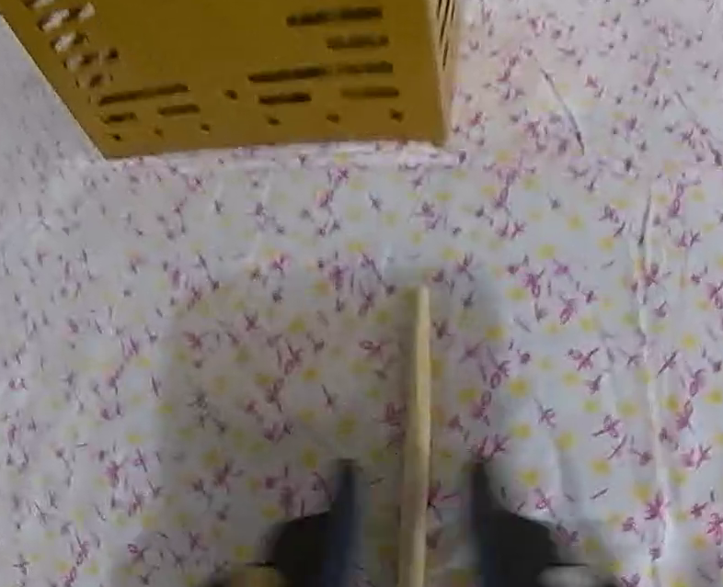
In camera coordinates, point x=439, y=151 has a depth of 19cm.
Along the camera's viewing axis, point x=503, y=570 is 8cm out.
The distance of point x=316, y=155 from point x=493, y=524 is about 14cm.
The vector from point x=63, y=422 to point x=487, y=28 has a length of 22cm.
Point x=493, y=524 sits 10cm from the camera.
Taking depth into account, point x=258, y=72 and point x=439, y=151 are 7cm apart.
